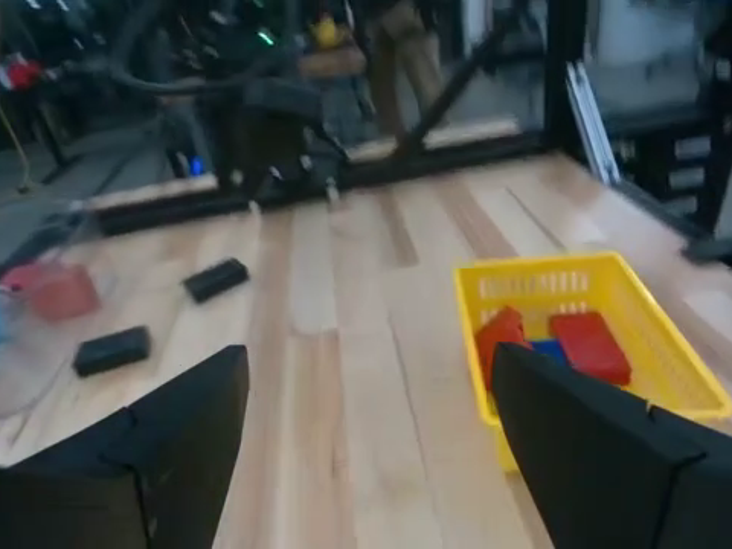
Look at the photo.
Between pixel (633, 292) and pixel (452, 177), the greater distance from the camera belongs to pixel (452, 177).
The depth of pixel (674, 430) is 6.9 cm.
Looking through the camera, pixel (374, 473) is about 29.8 cm away.
